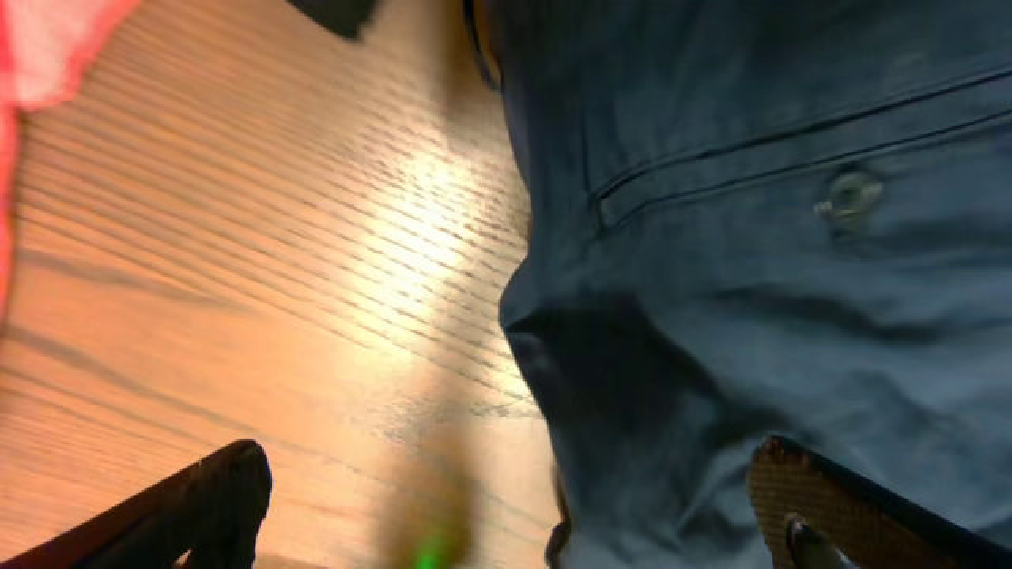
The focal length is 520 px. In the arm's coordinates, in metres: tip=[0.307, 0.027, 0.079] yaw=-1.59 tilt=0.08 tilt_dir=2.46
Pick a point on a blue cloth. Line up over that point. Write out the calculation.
Blue cloth: at (761, 290)
Going straight down, the gripper lands at: (521, 247)
Gap right in the image ≈ 0.083 m
Gap up in the image ≈ -0.010 m
Image right, in the arm's axes = (cos(yaw), sin(yaw)) = (cos(-1.59), sin(-1.59)) = (-0.019, -1.000)
Image up, in the arm's axes = (-sin(yaw), cos(yaw)) = (1.000, -0.019)
Move = gap right * image right + gap up * image up = 0.083 * (-0.019, -1.000) + (-0.010) * (1.000, -0.019) = (-0.012, -0.083) m
New position = tip + move = (0.307, 0.027) + (-0.012, -0.083) = (0.295, -0.056) m
Distance to move = sqrt((-0.012)^2 + (-0.083)^2) = 0.084 m
Lined up before moving (within 0.02 m)? 0.084 >= 0.02, so no
